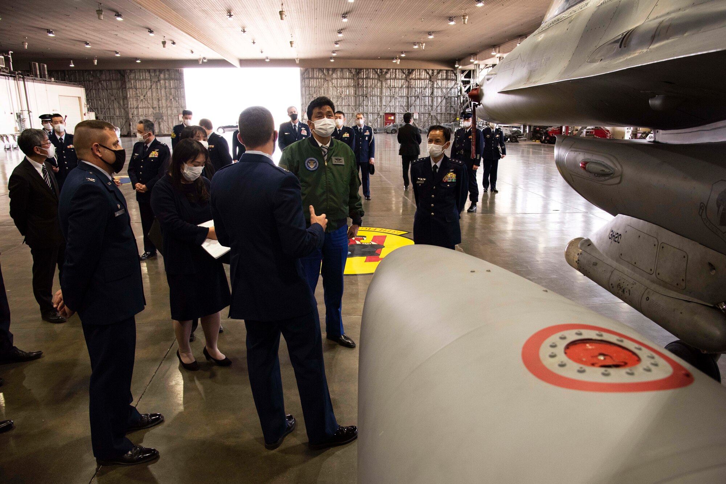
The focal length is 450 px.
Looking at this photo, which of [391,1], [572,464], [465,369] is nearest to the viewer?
[572,464]

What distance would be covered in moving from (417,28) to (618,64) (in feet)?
96.2

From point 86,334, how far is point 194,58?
4392cm

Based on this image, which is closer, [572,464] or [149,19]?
[572,464]

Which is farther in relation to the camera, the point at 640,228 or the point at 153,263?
the point at 153,263

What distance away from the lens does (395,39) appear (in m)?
32.3

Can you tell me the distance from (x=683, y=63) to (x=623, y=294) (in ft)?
6.29

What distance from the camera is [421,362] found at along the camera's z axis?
1.46m

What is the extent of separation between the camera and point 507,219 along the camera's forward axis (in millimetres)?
9250

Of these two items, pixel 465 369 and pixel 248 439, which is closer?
pixel 465 369

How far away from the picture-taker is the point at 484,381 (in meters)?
1.23

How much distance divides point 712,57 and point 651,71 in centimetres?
29

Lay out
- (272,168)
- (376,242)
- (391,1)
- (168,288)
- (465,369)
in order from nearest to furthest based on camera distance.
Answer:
(465,369), (272,168), (168,288), (376,242), (391,1)

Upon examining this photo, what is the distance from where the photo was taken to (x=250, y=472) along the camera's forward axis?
2.59m

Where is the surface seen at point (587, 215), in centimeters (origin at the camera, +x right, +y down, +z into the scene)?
(476, -57, 949)

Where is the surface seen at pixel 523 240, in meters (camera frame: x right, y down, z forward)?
(2.75, -0.02, 7.65)

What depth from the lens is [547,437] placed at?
1.01 meters

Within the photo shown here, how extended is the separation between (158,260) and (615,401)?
6.67 m

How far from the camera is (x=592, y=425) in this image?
1.00m

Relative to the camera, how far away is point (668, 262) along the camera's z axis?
9.73ft

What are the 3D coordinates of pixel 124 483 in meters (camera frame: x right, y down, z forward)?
(-1.35, 1.37, 2.54)

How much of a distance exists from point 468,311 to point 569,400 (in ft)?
1.79

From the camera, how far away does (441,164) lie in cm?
475
